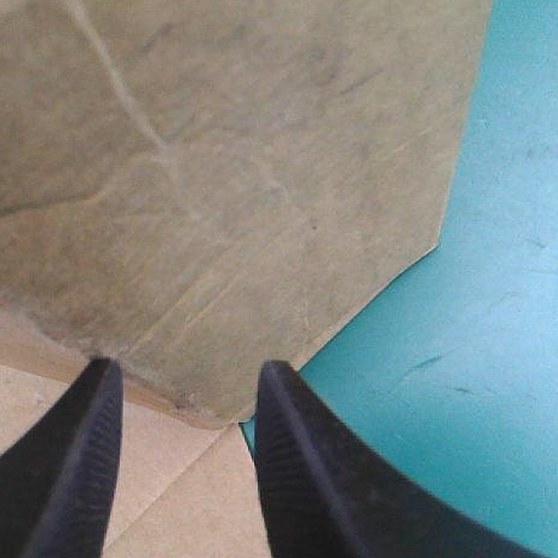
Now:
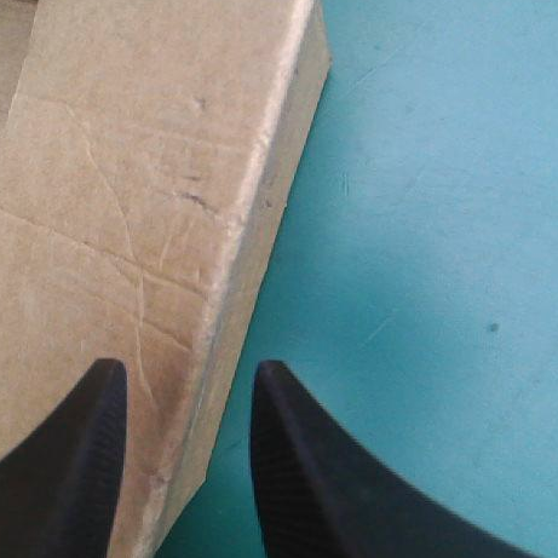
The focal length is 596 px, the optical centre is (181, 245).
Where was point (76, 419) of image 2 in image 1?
on the gripper
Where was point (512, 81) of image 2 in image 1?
out of view
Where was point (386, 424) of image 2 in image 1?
out of view
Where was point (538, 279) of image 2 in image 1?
out of view
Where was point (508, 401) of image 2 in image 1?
out of view
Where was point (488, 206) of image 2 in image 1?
out of view
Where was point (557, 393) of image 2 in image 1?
out of view
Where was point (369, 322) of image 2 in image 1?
out of view
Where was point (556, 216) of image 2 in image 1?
out of view
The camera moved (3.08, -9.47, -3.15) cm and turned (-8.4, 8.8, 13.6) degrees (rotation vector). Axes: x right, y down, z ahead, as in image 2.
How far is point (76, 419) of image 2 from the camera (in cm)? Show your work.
In image 1: it moves with the camera, so can't triangulate
Depth ≈ 9.2 cm
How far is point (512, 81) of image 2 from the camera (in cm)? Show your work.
In image 1: out of view, so can't triangulate
Depth ≈ 22.6 cm
